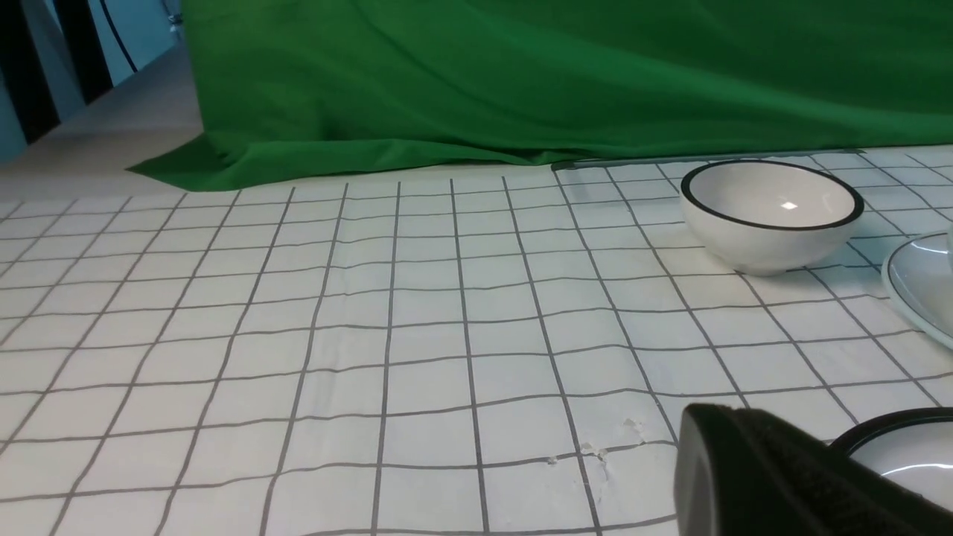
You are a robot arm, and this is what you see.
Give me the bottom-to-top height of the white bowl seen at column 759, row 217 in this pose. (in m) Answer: Around 0.052 metres
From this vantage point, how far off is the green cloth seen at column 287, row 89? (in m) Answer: Around 0.610 metres
